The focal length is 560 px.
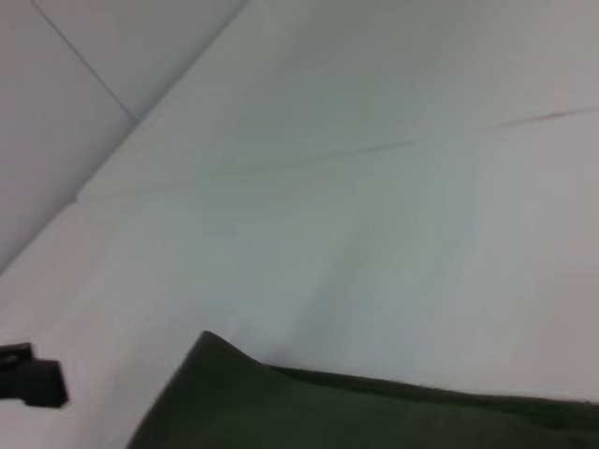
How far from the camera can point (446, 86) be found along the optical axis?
1.590 feet

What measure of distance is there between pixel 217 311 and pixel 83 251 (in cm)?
32.7

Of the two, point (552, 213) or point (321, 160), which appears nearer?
point (552, 213)

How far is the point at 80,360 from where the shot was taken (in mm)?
501

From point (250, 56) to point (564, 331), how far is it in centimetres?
72.4

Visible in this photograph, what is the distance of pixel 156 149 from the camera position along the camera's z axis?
0.82 meters

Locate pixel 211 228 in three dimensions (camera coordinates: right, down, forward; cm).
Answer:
(-9.0, 0.1, 54.1)

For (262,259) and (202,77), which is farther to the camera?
(202,77)

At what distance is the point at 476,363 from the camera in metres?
0.28

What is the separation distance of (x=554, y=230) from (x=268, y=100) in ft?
1.51

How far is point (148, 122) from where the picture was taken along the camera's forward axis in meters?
0.95

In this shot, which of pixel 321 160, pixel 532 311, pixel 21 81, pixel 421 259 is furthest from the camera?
pixel 21 81

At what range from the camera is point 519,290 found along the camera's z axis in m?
0.29

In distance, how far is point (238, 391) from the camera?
0.30m

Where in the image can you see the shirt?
(281, 407)

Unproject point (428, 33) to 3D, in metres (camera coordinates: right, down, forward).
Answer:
(0.125, -0.198, 0.581)

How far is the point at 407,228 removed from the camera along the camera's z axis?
379 mm

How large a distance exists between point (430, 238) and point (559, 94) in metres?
0.14
